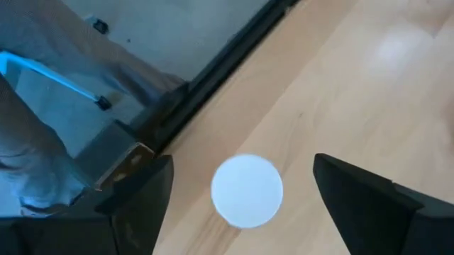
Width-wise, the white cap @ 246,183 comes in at 44 mm.
